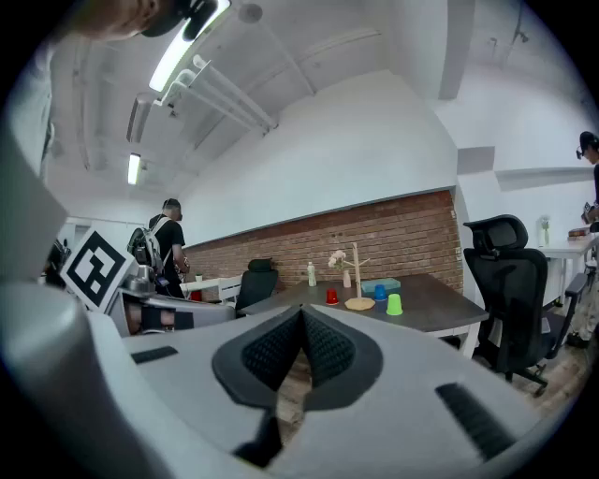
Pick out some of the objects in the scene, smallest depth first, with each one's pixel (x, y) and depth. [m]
- green plastic cup: [394, 303], 0.508 m
- blue plastic cup: [380, 295], 0.684 m
- red plastic cup: [331, 295], 0.770 m
- teal box: [391, 285], 0.813 m
- white bottle: [311, 269], 1.241 m
- black office chair: [258, 283], 1.474 m

